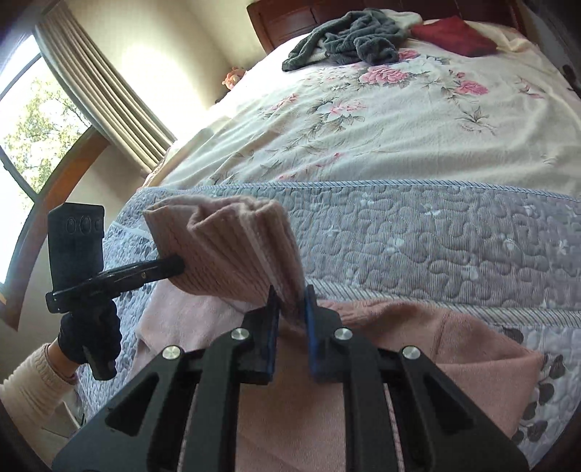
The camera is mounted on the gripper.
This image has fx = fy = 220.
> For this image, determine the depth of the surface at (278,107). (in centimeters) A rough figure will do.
I'd estimate 57 cm.
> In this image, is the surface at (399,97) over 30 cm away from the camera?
yes
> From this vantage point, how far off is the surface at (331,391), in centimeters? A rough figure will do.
Approximately 16 cm.
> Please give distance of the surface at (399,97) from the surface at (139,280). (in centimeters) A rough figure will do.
It comes to 56 cm.
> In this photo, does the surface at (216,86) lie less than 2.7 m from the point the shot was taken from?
yes
